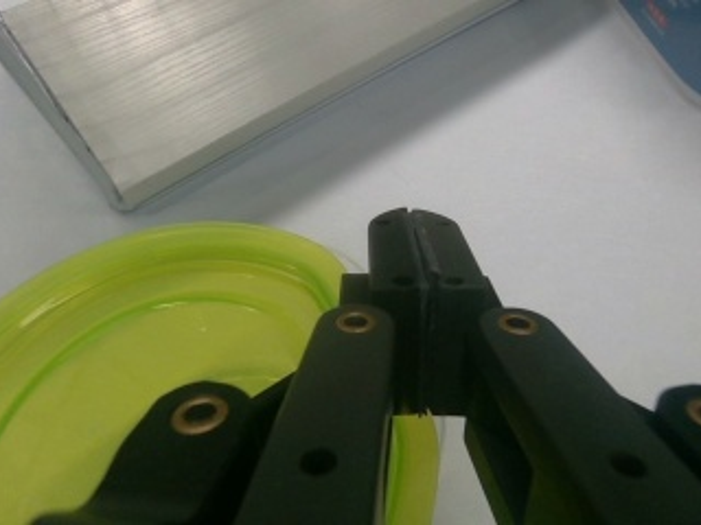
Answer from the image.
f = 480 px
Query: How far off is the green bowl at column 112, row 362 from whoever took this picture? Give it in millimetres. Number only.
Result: 158
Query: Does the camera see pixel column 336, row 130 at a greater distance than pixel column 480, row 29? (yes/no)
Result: No
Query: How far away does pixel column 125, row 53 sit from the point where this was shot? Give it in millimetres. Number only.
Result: 231
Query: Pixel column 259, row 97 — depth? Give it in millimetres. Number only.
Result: 210
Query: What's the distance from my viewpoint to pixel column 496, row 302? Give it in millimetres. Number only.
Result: 85
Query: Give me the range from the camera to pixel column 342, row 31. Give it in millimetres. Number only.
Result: 231
